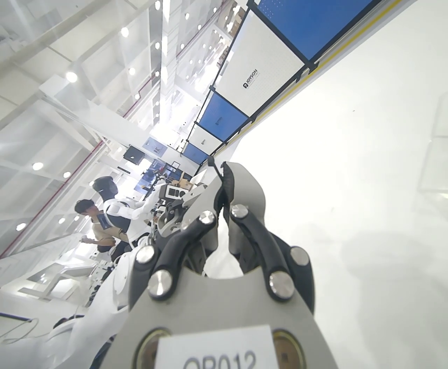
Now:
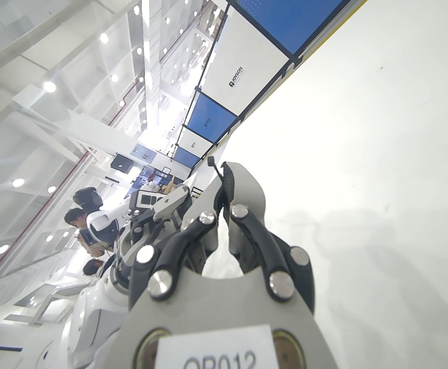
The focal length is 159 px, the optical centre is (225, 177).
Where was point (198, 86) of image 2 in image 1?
[212, 86]
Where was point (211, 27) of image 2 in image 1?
[230, 23]
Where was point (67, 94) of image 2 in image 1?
[87, 85]
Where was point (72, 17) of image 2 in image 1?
[96, 10]
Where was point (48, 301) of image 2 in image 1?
[57, 279]
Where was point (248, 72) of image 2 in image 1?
[263, 74]
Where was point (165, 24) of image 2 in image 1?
[184, 20]
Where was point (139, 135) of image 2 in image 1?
[151, 128]
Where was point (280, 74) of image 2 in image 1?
[294, 78]
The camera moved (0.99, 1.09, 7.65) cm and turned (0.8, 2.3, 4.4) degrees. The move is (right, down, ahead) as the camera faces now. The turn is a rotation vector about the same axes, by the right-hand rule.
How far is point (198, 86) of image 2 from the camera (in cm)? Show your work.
In image 1: (212, 86)
Lens distortion: small
Corrected for the turn = (212, 86) rotated by (-0.8, -2.3, -4.4) degrees = (199, 90)
Parallax in y = 90 - 86 = 4 px, too small to triangulate
Estimated depth ~ 279.8 cm
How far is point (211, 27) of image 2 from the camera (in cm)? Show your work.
In image 1: (230, 23)
Lens distortion: small
Corrected for the turn = (230, 23) rotated by (-0.8, -2.3, -4.4) degrees = (212, 27)
Parallax in x = 212 - 211 = 1 px, too small to triangulate
Estimated depth ~ 682.3 cm
